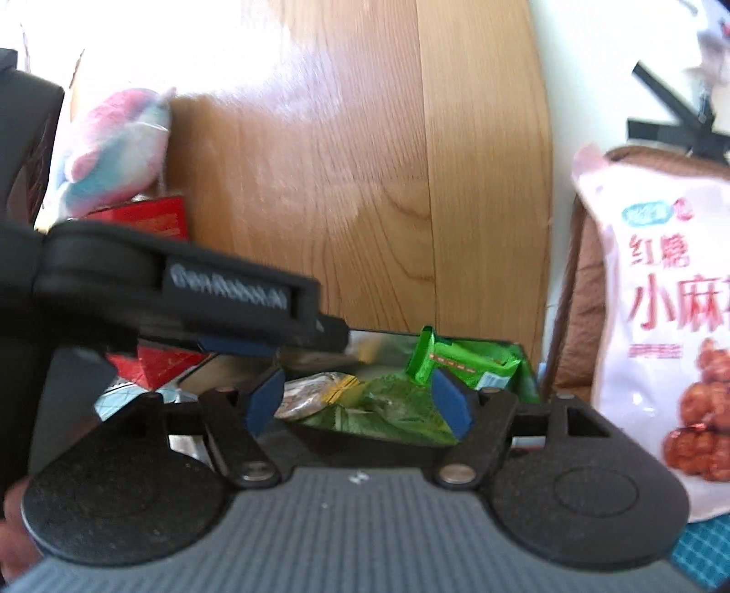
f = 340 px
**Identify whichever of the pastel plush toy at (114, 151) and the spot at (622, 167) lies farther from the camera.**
The pastel plush toy at (114, 151)

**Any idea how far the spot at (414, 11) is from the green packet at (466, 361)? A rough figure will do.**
About 0.26 m

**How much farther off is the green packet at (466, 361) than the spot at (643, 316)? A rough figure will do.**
About 0.09 m

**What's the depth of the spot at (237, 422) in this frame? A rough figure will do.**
About 0.07 m

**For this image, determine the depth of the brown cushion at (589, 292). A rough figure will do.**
About 0.21 m

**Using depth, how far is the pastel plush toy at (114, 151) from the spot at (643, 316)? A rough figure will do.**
About 0.42 m

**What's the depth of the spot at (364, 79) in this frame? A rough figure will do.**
About 0.22 m

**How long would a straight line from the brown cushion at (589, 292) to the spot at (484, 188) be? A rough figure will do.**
About 0.11 m

